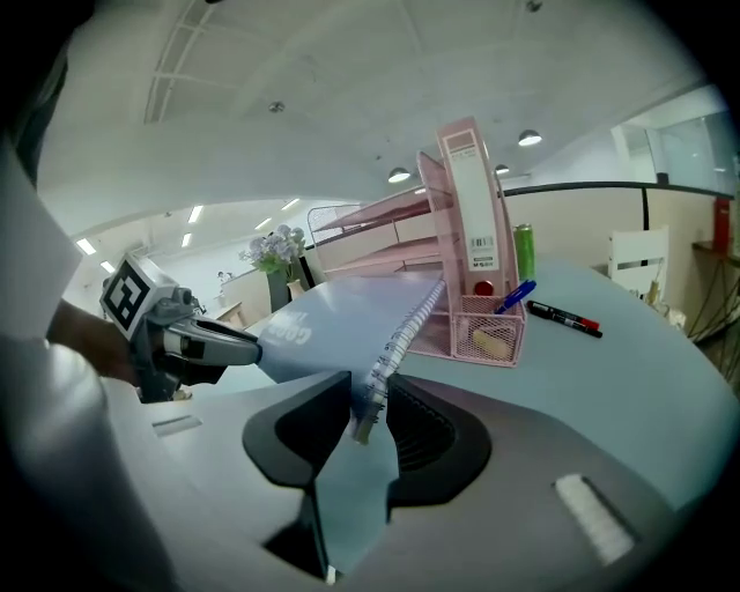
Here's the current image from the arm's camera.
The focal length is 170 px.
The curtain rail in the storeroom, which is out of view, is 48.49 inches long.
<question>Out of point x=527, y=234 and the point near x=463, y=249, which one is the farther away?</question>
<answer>point x=527, y=234</answer>
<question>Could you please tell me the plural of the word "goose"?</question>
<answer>Geese</answer>
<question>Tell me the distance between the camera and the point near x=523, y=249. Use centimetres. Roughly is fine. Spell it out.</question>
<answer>thirty-seven centimetres</answer>
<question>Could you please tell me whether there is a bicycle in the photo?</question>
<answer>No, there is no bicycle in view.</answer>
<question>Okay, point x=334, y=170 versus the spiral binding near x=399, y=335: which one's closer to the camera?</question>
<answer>the spiral binding near x=399, y=335</answer>
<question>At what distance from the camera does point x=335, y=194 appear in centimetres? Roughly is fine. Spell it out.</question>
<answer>three hundred seventy-six centimetres</answer>
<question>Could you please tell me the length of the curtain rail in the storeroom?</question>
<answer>48.49 inches</answer>
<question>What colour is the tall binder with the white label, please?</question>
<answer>The tall binder is pink.</answer>
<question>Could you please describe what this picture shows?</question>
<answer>A gripper holds a spiral-bound notebook over a pale blue table, near a pink desk organizer with a binder, some pens and a vase of flowers, while a second gripper reaches in from the left.</answer>
